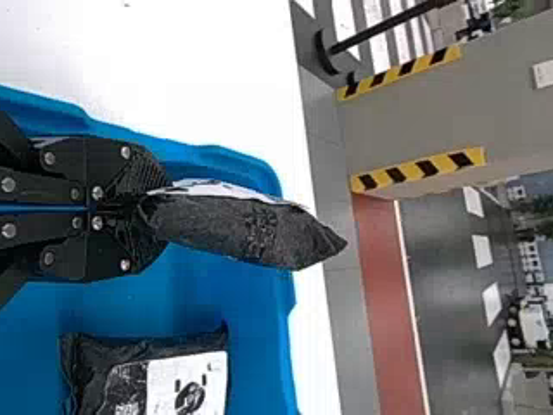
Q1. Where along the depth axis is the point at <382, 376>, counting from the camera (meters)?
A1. ~2.457 meters

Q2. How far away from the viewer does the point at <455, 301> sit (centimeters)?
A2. ~439.4 centimeters

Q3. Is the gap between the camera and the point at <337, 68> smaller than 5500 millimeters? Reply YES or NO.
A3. YES

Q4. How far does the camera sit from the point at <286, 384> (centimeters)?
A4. ~28.9 centimeters

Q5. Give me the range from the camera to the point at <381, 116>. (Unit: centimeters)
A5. ~234.1 centimeters

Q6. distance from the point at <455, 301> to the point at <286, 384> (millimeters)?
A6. ~4729 millimeters

